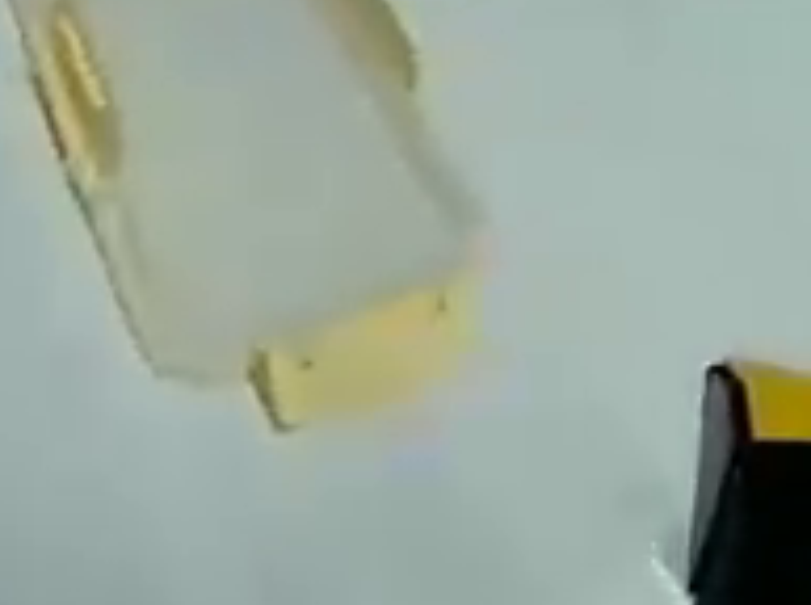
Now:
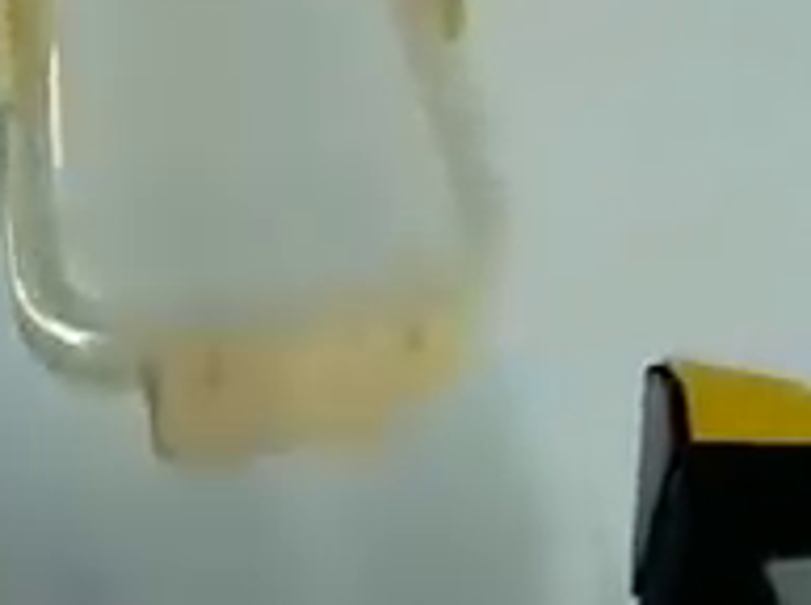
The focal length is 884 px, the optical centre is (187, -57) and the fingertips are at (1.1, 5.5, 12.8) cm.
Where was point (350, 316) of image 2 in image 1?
[388, 303]
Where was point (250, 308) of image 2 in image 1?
[311, 316]
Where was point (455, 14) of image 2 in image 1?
[412, 75]
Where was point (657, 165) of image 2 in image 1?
[593, 164]
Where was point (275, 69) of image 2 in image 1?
[285, 138]
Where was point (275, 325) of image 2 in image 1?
[329, 320]
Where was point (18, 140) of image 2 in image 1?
[116, 219]
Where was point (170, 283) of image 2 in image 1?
[250, 305]
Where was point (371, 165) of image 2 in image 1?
[376, 197]
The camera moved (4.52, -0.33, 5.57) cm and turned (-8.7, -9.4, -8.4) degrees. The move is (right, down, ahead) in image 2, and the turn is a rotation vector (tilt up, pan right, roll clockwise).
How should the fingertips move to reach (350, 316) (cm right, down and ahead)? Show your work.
Same point in image 1: (388, 303)
Lens distortion: large, but it has little effect on this depth
Without the rotation = (388, 303) rotated by (8.7, 9.4, 8.4) degrees = (487, 203)
Disparity in x = 487 - 350 = 137 px
Pixels from centre = 487 - 187 = 300 px
Depth = (focal length · move right - pixels from centre · move ahead) / disparity = (884 · 4.52 - 300 · 5.57) / 137 = (3995.68 - 1671) / 137 = 2324.68 / 137 = 17.0 cm
Right of the camera ≈ 3.4 cm
Down from the camera ≈ 7.8 cm
Offset = (right, down, depth) - fingertips = (3.4, 7.8, 17.0) - (1.1, 5.5, 12.8) = (2.3, 2.3, 4.2) cm
Is that point where the fingertips would close? no
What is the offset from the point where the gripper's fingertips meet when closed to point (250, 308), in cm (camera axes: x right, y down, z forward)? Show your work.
Same point in image 1: (311, 316)
Lens distortion: large, but it has little effect on this depth
Without the rotation = (311, 316) rotated by (8.7, 9.4, 8.4) degrees = (407, 199)
Disparity in x = 407 - 250 = 157 px
Pixels from centre = 407 - 187 = 220 px
Depth = (focal length · move right - pixels from centre · move ahead) / disparity = (884 · 4.52 - 220 · 5.57) / 157 = (3995.68 - 1225.4) / 157 = 2770.28 / 157 = 17.6 cm
Right of the camera ≈ 1.3 cm
Down from the camera ≈ 7.8 cm
Offset = (right, down, depth) - fingertips = (1.3, 7.8, 17.6) - (1.1, 5.5, 12.8) = (0.2, 2.3, 4.8) cm
Is that point where the fingertips would close? no
